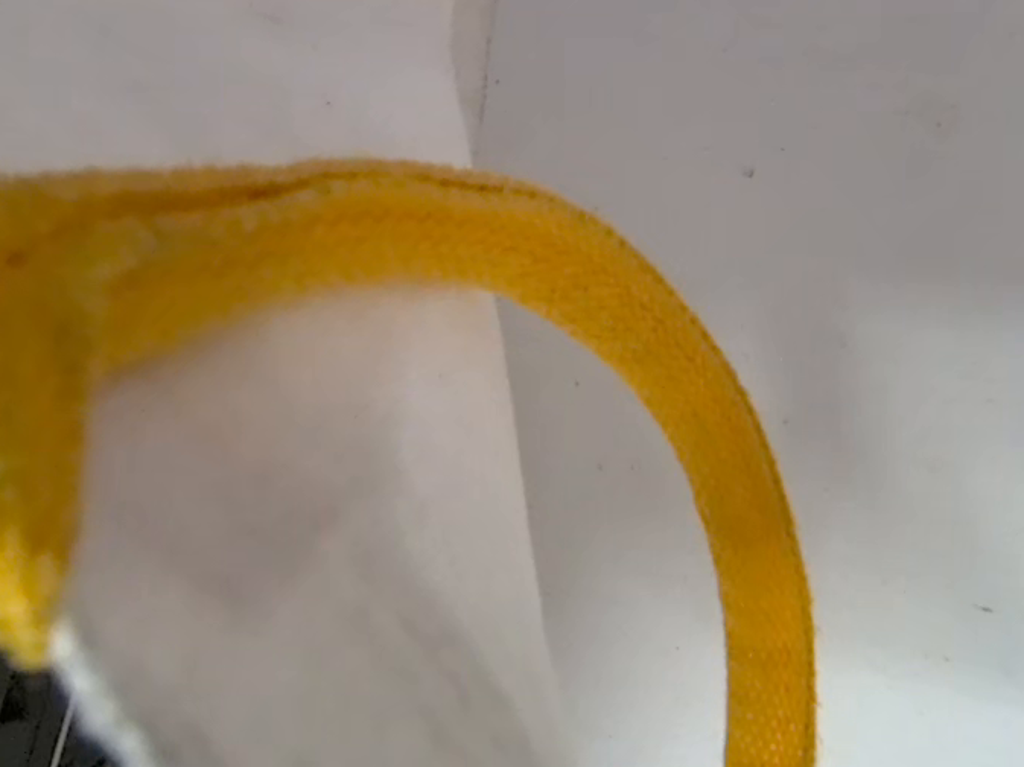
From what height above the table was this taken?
0.286 meters
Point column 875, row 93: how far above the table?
0.000 meters
